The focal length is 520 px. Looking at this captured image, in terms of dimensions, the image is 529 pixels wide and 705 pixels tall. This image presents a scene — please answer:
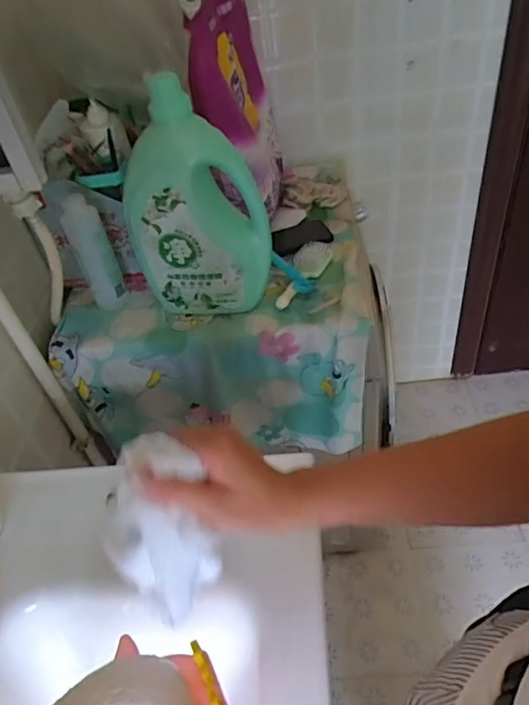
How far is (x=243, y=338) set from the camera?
870 mm

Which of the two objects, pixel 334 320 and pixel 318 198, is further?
pixel 318 198

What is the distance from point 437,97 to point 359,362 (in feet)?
2.116

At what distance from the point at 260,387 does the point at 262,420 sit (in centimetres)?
9.3

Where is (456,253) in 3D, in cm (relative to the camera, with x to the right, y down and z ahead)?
(55.0, -28.6, 150.2)

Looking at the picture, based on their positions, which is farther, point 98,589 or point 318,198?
point 318,198

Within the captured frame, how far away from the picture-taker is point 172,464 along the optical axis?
358 mm

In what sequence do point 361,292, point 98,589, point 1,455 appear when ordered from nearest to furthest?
point 98,589, point 1,455, point 361,292

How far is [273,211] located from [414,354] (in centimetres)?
85.7

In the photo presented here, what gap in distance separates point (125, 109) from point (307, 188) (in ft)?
1.381

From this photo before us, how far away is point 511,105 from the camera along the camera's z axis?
3.914ft

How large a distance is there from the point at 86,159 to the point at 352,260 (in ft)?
1.655

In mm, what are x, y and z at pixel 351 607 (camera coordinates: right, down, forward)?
(225, 662, 1356)

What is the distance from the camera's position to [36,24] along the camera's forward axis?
109.8 cm

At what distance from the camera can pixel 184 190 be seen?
76.7 centimetres

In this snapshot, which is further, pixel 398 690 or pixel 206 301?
pixel 398 690

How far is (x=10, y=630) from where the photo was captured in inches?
21.34

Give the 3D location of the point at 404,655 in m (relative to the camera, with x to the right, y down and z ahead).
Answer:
(0.340, 0.737, 1.270)

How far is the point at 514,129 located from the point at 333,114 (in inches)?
17.23

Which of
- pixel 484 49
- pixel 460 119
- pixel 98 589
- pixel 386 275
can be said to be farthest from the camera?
pixel 386 275

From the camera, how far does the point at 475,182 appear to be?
4.290ft

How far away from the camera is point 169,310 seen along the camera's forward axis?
0.929 metres

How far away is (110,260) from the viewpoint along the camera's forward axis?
3.042ft
